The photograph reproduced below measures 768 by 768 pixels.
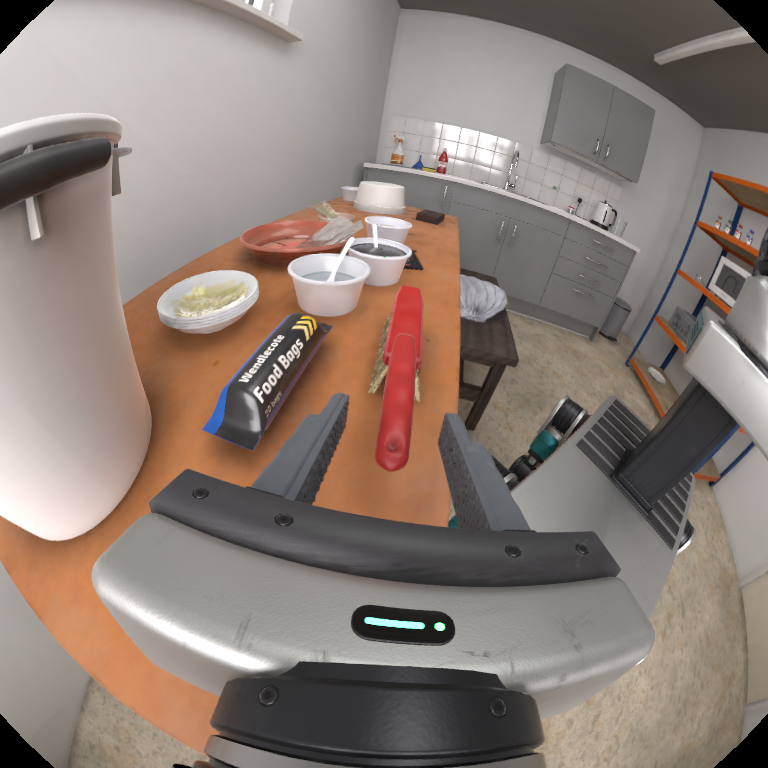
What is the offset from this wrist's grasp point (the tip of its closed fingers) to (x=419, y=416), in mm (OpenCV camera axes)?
(28, 8, 93)

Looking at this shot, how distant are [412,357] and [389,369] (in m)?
0.026

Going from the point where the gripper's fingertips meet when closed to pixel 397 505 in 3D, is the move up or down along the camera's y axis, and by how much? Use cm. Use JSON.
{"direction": "down", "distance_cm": 7.1}

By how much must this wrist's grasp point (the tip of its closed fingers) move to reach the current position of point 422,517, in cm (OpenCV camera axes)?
(2.3, 7.9, 1.4)

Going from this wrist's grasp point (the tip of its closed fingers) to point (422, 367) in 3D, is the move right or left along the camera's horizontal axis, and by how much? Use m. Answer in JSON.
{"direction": "right", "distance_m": 0.038}

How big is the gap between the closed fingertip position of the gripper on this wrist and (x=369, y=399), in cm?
10.4

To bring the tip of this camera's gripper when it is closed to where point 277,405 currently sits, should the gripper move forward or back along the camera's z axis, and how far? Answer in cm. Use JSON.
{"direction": "forward", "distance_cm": 4.4}

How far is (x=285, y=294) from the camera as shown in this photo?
0.453 meters

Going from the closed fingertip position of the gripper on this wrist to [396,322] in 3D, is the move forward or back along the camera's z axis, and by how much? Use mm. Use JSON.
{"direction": "forward", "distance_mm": 101}

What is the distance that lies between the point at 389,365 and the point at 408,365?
1.5cm

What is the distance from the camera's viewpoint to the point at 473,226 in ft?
6.115

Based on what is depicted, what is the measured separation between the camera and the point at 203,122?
50.3 centimetres

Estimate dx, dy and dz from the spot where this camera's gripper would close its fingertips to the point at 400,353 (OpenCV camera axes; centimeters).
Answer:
(0.6, -5.0, 4.7)

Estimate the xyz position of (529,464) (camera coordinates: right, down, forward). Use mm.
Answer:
(387, 214, 729)

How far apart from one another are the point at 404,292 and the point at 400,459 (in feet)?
0.824

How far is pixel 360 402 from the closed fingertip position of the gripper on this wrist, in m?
0.101

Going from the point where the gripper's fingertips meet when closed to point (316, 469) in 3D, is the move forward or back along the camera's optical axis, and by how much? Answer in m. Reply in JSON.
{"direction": "back", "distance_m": 0.088}

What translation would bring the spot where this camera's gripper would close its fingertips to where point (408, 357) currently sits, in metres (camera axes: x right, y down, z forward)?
(0.013, -0.046, 0.044)

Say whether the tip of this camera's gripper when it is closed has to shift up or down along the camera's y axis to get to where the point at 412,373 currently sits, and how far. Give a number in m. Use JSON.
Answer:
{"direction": "up", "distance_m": 0.033}

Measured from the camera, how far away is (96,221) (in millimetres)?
107
